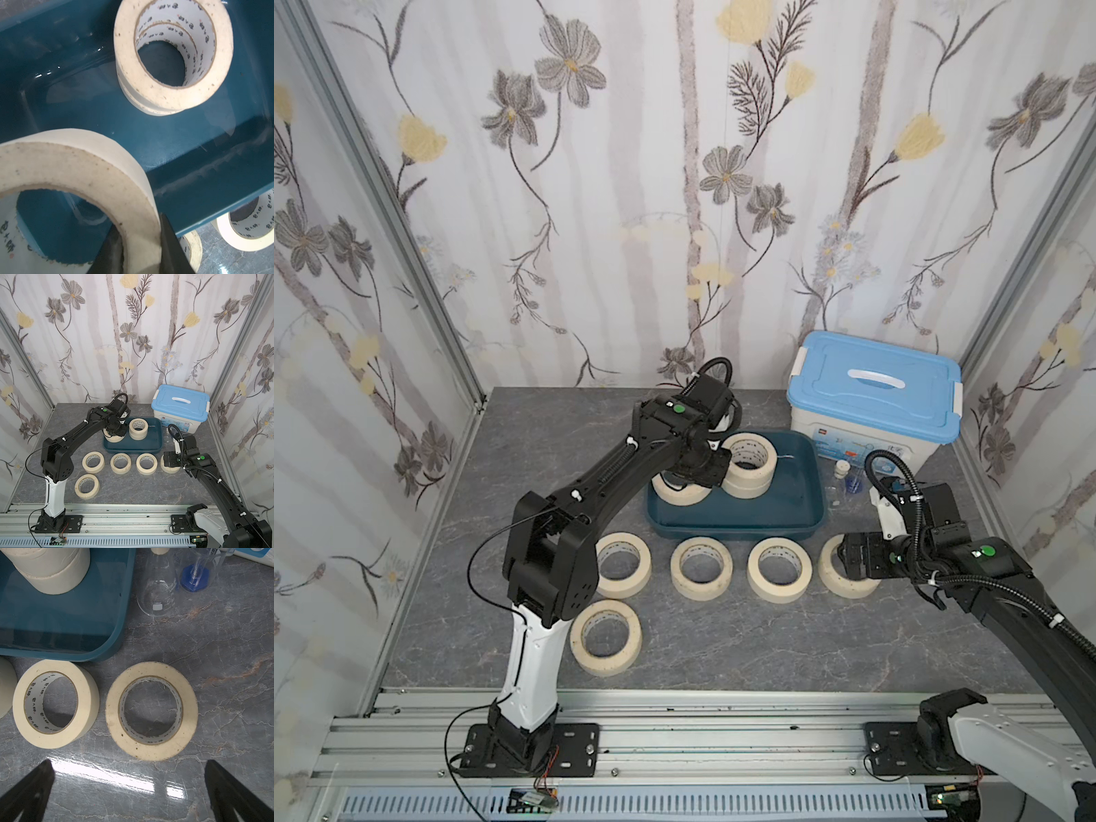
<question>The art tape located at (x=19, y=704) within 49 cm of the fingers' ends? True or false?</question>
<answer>true</answer>
